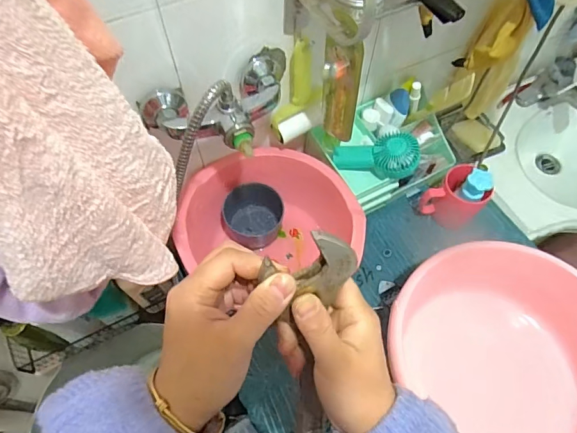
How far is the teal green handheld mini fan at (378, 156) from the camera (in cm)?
67.9
